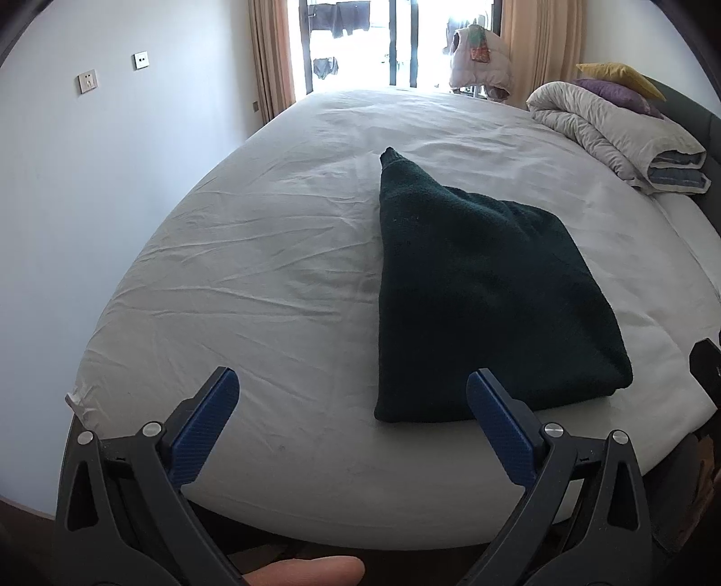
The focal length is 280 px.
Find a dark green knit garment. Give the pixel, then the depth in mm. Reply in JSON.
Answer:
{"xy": [478, 289], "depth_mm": 202}

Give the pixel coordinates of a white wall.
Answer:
(90, 189)

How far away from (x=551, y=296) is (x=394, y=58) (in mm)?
2563

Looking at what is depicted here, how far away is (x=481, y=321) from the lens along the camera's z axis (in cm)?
18.9

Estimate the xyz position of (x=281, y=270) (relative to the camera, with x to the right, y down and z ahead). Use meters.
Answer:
(-0.071, -0.017, 0.263)

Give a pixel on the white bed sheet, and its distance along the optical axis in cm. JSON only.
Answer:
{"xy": [253, 271], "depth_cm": 26.4}

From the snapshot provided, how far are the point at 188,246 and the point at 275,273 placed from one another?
136mm

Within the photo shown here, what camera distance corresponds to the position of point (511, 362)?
6.84 inches

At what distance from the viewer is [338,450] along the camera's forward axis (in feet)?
0.52

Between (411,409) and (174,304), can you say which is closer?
(411,409)

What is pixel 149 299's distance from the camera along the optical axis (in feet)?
0.80

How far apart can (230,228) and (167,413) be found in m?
0.22

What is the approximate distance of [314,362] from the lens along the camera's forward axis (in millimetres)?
203

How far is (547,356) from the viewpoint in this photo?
17.6 cm

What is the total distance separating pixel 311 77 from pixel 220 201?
2.53 m

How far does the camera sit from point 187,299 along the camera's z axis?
0.799ft

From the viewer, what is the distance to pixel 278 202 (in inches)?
13.40

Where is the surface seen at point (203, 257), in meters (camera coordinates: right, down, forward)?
(-0.170, -0.034, 0.280)

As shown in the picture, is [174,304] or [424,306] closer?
[424,306]

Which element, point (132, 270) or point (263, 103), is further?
point (263, 103)
